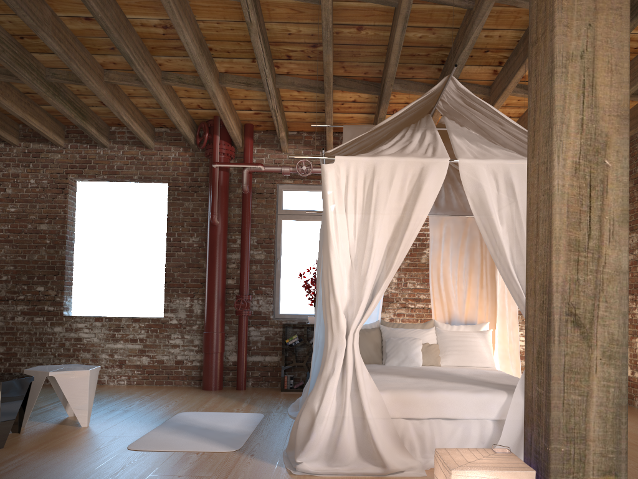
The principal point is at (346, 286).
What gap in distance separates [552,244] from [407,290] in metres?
5.21

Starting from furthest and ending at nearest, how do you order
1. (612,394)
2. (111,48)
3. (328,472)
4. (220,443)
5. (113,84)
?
(113,84) > (111,48) > (220,443) > (328,472) > (612,394)

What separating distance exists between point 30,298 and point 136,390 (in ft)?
6.29

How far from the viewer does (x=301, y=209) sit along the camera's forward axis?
24.0 feet

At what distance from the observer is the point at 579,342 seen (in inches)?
79.1

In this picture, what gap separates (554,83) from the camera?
2046 millimetres

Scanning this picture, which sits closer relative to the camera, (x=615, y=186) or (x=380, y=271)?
(x=615, y=186)

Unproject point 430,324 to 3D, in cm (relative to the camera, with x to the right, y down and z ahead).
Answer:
(90, 40, 591)

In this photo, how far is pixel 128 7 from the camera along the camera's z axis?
4.55 meters

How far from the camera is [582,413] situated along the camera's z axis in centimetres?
200

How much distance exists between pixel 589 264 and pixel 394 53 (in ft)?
10.9

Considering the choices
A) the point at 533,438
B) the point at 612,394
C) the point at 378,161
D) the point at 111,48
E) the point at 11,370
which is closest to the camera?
the point at 612,394

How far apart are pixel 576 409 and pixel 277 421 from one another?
3.50 meters

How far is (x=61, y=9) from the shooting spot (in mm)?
4592

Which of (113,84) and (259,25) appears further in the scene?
(113,84)

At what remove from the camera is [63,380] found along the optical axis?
15.2ft

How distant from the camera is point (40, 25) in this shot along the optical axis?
14.5 ft

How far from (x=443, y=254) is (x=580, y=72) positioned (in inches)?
155

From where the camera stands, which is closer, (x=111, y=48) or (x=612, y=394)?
(x=612, y=394)

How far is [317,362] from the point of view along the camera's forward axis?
17.8 ft

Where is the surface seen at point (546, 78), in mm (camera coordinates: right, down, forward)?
(768, -803, 2123)

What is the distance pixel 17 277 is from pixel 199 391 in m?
2.88

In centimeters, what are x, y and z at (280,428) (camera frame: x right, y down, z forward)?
(-58, 124, 482)
